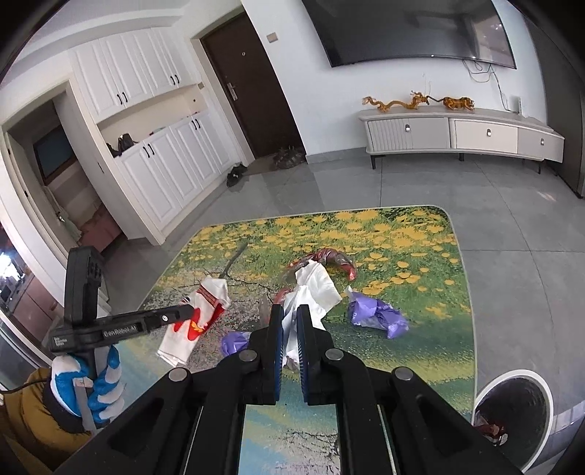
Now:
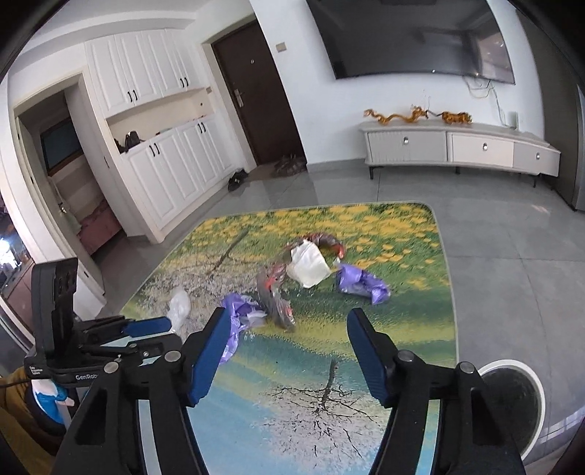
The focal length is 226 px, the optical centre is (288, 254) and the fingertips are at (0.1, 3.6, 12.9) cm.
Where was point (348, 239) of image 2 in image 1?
[358, 254]
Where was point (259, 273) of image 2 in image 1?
[261, 296]
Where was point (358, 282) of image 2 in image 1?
[373, 316]
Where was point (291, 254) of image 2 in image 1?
[296, 277]
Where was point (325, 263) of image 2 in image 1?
[335, 287]
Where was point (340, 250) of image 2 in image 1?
[350, 271]
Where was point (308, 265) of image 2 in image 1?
[315, 290]
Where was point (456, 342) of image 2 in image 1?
[475, 379]
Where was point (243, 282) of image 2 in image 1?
[244, 308]
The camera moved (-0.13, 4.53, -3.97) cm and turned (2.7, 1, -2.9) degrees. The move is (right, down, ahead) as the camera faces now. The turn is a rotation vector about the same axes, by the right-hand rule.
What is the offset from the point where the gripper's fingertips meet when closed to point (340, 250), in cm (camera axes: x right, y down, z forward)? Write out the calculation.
Same point in image 1: (350, 271)
Lens distortion: small
Without the rotation = (350, 271) rotated by (-2.7, -1, 2.9) degrees = (345, 285)
Shift in y = 285 - 250 = 35 px
Pixels from centre = 285 - 254 = 31 px
Depth = (focal length * move down - pixels from centre * move ahead) / shift = (226 * 4.53 - 31 * (-3.97)) / 35 = (1023.78 - (-123.07)) / 35 = 1146.85 / 35 = 32.8 cm
Right of the camera = (x - centre x) * depth / focal length = (340 - 288) * 32.8 / 226 = 7.5 cm
Down from the camera = (y - centre y) * depth / focal length = (250 - 254) * 32.8 / 226 = -0.6 cm
From the fingertips = (right, down, depth) - fingertips = (7.5, -0.6, 32.8) - (0.1, 3.6, 12.9) = (7.4, -4.2, 19.9) cm
Would closing now pinch that exact spot? no
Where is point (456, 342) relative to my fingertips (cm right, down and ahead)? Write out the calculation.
Same point in image 1: (475, 379)
Lens distortion: too large to triangulate
Estimated depth ≈ 16.9 cm
Right of the camera ≈ 17.0 cm
Down from the camera ≈ 8.9 cm
From the fingertips = (right, down, depth) - fingertips = (17.0, 8.9, 16.9) - (0.1, 3.6, 12.9) = (16.9, 5.3, 4.0) cm
Would closing now pinch that exact spot? no
